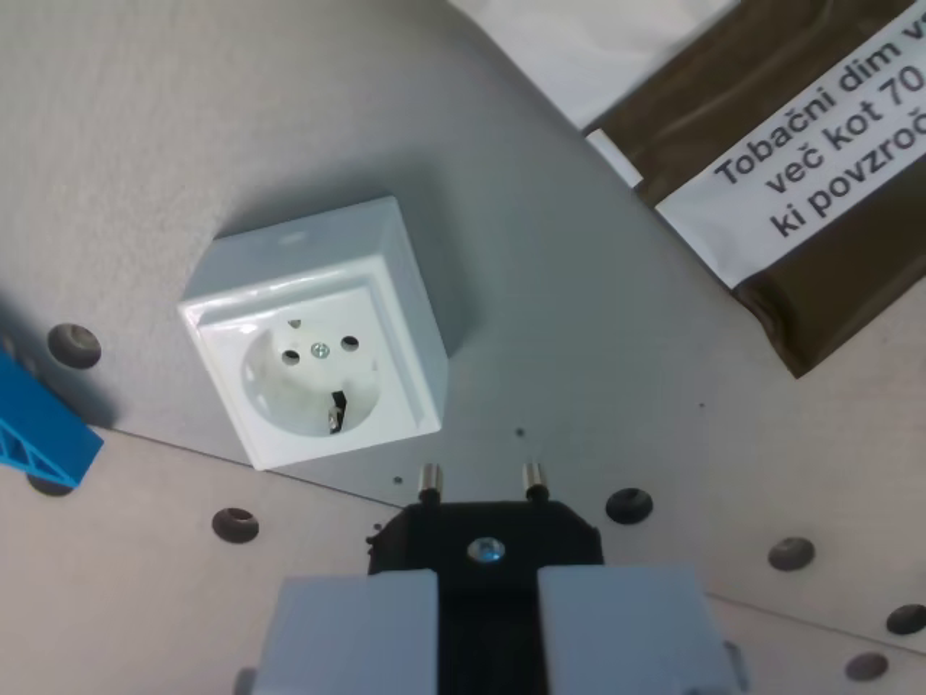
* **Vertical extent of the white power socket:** 5.3 cm
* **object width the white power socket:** 7.2 cm
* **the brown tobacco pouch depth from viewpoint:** 26.6 cm
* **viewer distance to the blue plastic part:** 29.9 cm
